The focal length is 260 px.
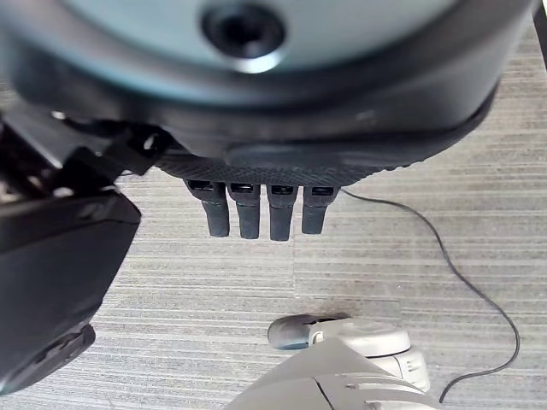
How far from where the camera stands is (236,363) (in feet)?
1.970

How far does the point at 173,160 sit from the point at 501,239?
0.674 metres

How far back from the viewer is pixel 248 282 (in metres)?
0.607

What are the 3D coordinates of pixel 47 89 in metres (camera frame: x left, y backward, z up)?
(0.042, -0.047, 0.023)

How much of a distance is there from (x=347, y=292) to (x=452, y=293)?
213 millimetres

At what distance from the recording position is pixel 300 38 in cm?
4.6

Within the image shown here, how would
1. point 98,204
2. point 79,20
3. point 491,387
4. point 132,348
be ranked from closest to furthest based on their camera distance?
1. point 79,20
2. point 98,204
3. point 491,387
4. point 132,348

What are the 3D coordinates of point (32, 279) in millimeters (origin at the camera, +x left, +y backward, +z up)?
(60, -64, -16)

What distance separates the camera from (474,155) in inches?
21.47

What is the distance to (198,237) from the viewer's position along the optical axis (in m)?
0.631

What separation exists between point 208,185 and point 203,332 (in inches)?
23.19

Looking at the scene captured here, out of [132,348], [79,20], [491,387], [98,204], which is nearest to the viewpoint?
[79,20]

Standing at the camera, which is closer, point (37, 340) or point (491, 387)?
point (37, 340)

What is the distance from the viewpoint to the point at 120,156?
69 millimetres

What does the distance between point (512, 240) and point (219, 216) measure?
25.22 inches

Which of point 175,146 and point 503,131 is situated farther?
point 503,131

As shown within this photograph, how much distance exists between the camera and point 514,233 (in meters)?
0.527

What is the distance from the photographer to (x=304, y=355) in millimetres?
270

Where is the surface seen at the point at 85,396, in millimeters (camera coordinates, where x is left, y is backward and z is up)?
(487, -662, -472)

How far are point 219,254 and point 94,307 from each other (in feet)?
1.778

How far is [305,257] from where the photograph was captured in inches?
23.15

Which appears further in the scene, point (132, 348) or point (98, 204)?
point (132, 348)

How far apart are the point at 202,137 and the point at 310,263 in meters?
0.548
